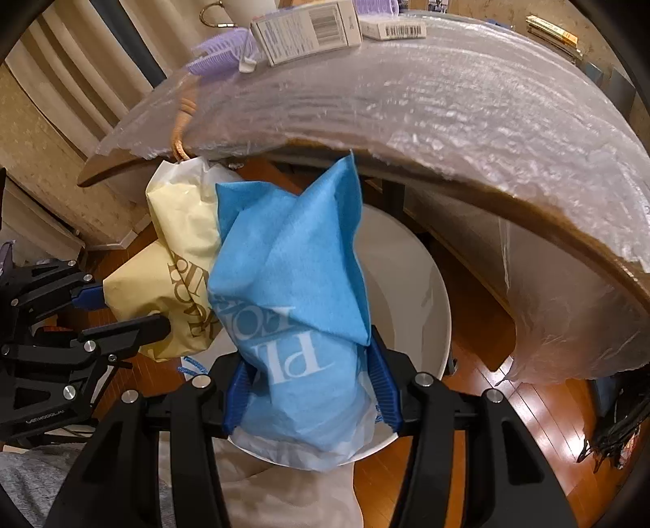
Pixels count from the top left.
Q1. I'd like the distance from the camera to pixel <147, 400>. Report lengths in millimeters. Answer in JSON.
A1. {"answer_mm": 59}

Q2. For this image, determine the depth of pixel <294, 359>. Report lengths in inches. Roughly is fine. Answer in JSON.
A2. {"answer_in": 3}

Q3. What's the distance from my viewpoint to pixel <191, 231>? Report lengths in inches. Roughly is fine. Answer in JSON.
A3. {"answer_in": 4}

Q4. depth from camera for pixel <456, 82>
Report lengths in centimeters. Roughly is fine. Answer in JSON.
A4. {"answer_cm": 8}

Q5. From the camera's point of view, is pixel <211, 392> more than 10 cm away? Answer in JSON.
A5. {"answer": false}

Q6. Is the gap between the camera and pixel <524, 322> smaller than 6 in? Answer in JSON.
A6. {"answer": false}

